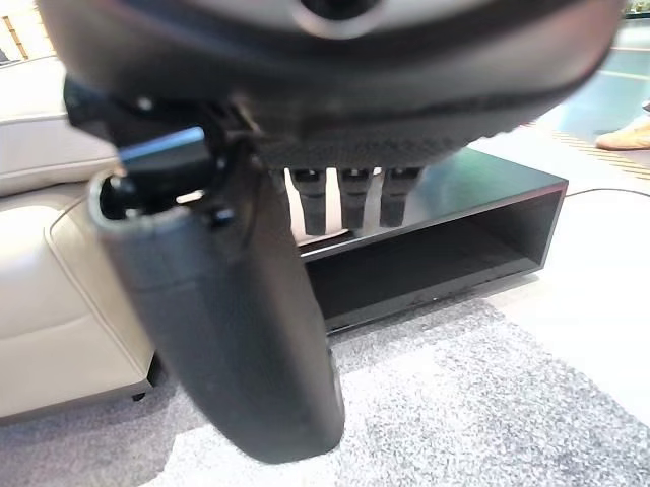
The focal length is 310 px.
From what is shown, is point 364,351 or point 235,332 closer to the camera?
point 235,332

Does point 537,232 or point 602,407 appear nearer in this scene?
point 602,407

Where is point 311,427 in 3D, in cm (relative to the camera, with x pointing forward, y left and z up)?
(8.1, 0.3, -4.7)

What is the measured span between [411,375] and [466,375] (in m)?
0.080

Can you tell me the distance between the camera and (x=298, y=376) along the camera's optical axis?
0.074 metres

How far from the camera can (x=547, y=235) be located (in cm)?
56.8

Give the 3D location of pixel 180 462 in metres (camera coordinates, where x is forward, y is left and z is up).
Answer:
(0.425, 0.199, -0.293)

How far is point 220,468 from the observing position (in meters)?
0.410

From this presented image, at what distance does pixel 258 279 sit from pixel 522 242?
69.9cm

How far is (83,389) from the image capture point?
0.449 meters

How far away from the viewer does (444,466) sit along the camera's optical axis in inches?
14.55

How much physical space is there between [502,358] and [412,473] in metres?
0.228

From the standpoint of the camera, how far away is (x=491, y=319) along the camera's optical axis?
1.809 feet

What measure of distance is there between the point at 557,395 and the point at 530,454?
10.1 cm

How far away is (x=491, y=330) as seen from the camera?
0.529 m

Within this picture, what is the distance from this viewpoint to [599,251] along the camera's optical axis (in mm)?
663

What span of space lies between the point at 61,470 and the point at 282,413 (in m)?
0.591

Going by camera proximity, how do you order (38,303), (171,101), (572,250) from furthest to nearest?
1. (572,250)
2. (38,303)
3. (171,101)

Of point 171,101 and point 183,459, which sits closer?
point 171,101

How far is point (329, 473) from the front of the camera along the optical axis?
384 mm

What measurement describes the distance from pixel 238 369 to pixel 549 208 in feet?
2.172

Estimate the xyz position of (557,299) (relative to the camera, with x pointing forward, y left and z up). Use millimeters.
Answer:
(565, -432, -88)

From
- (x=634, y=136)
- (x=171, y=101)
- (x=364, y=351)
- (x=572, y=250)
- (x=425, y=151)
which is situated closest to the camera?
(x=171, y=101)
